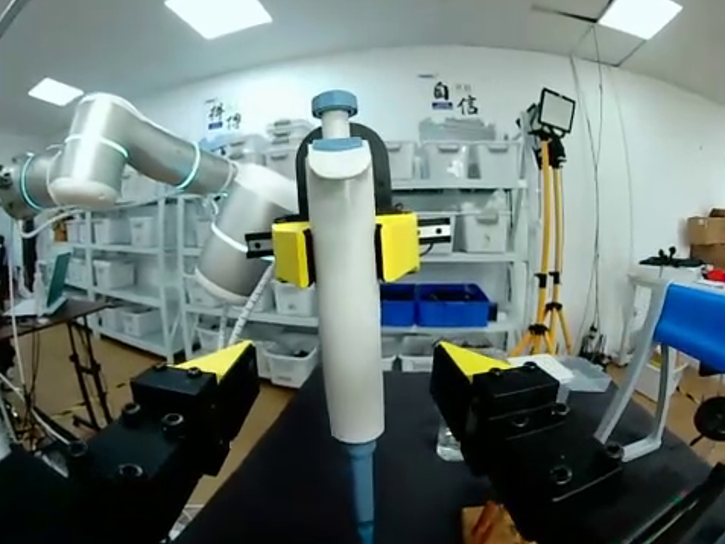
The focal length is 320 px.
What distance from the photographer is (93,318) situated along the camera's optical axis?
7.976 ft

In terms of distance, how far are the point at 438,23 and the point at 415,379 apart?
237.2cm

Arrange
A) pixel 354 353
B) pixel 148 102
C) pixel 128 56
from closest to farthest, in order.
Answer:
pixel 354 353, pixel 128 56, pixel 148 102

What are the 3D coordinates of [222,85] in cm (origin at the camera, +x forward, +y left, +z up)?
(243.5, 131.6, 172.2)

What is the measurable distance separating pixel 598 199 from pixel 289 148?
7.835ft

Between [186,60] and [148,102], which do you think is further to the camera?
[148,102]

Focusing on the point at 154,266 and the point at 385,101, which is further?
the point at 154,266

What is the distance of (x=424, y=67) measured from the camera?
7.047 ft

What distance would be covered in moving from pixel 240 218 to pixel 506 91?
2544 millimetres

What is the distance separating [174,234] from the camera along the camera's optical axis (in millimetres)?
2327

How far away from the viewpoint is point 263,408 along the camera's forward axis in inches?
71.02

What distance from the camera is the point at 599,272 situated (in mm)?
2123

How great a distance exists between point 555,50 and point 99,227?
447.4 centimetres

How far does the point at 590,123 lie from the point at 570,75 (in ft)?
1.527

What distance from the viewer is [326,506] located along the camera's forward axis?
319 millimetres

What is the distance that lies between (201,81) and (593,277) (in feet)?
13.098

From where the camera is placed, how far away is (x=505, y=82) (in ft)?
6.764

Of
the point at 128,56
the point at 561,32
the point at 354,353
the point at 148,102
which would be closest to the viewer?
the point at 354,353

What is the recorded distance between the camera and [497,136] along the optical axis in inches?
83.51

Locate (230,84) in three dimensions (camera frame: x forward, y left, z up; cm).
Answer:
(242.2, 122.8, 171.7)

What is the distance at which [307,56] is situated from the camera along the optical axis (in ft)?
7.506

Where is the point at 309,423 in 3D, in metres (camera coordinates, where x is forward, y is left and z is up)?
(0.513, 0.089, -0.267)

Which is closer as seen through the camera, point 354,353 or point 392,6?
point 354,353
